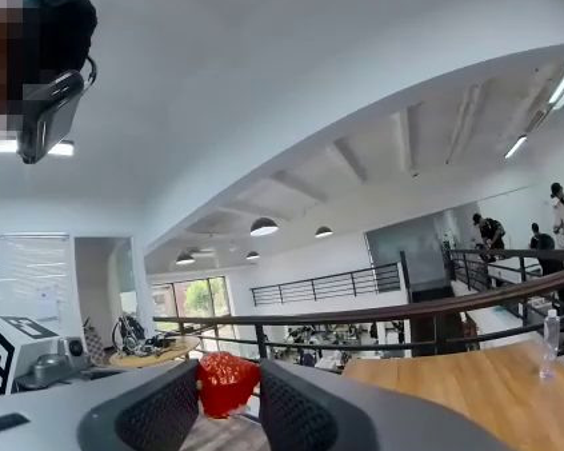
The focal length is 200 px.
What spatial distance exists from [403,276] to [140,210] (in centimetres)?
555.1

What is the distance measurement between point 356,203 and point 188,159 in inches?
192.07

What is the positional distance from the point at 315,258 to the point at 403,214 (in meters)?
2.707

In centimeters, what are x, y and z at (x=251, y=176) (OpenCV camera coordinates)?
(-21.8, -36.6, 151.8)

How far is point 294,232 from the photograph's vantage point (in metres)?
6.609

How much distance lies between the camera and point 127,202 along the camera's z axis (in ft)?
7.846

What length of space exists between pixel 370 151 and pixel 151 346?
198.50 inches

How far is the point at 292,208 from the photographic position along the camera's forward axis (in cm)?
602.1

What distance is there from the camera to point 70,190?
5.794ft

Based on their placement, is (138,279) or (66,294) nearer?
(66,294)

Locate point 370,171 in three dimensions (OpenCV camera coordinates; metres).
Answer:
(2.176, -1.357, 5.130)

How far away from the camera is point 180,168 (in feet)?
6.667

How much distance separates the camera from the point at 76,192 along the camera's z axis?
183.5 centimetres

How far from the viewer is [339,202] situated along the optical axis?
6020 mm

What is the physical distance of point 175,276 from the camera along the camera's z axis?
481.1cm

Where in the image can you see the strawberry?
(227,380)

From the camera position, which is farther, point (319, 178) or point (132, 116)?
point (319, 178)

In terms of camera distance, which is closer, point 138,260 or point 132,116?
point 132,116
